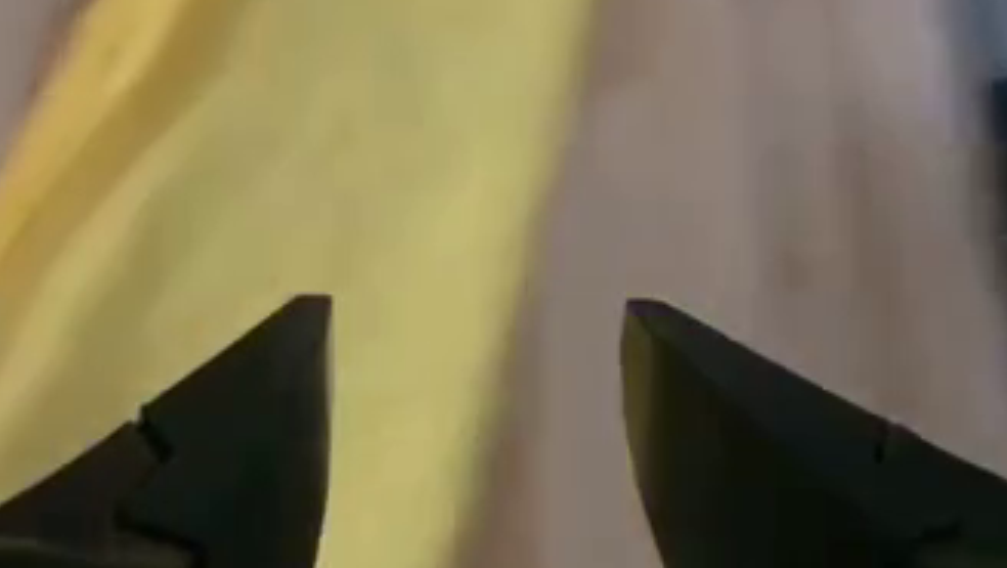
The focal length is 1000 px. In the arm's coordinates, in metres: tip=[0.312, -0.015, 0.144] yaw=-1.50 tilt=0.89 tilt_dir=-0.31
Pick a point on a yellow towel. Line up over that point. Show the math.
Yellow towel: at (296, 124)
Spot straight below the gripper: (166, 502)
Gap right in the image ≈ 0.025 m
Gap up in the image ≈ 0.102 m
Image right, in the arm's axes = (cos(yaw), sin(yaw)) = (cos(-1.50), sin(-1.50)) = (0.071, -0.997)
Image up, in the arm's axes = (-sin(yaw), cos(yaw)) = (0.997, 0.071)
Move = gap right · image right + gap up · image up = 0.025 · (0.071, -0.997) + 0.102 · (0.997, 0.071) = (0.103, -0.018) m
Goal = tip + move = (0.312, -0.015) + (0.103, -0.018) = (0.415, -0.033) m
Length of the move = √(0.103² + (-0.018)²) = 0.105 m
Already lined up (within 0.02 m)? 0.105 ≥ 0.02, so no
